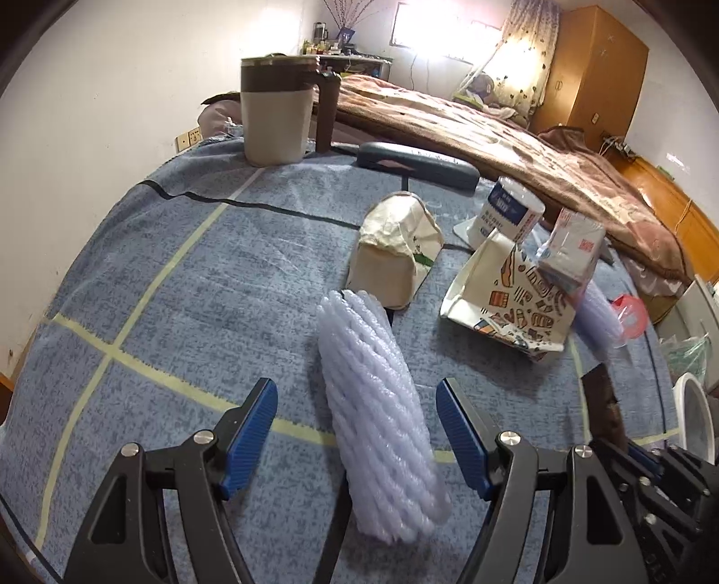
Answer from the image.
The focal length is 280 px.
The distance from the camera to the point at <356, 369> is 11 cm.
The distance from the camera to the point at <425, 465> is 9 cm.
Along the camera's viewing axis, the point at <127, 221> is 18 cm out.
